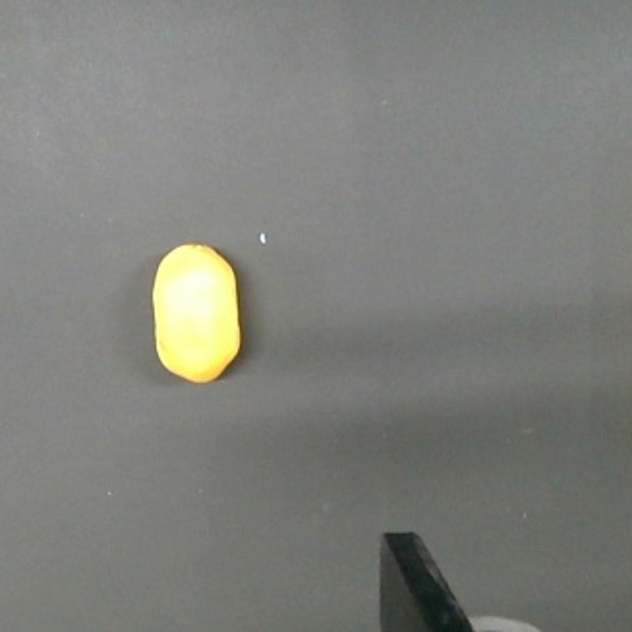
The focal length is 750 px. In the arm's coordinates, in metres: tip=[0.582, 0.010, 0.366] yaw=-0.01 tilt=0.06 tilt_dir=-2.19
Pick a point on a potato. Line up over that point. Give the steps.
Potato: at (198, 314)
Where the gripper would land: (215, 332)
Offset right in the image ≈ -0.011 m
Offset up in the image ≈ 0.012 m
Image right, in the arm's axes = (cos(yaw), sin(yaw)) = (cos(-0.01), sin(-0.01)) = (1.000, -0.010)
Image up, in the arm's axes = (-sin(yaw), cos(yaw)) = (0.010, 1.000)
Move = offset right × image right + offset up × image up = -0.011 × (1.000, -0.010) + 0.012 × (0.010, 1.000) = (-0.011, 0.012) m
Goal = tip + move = (0.582, 0.010) + (-0.011, 0.012) = (0.571, 0.022) m
Distance to move = √((-0.011)² + 0.012²) = 0.016 m
Lined up already (within 0.02 m)? 0.016 < 0.02, so yes
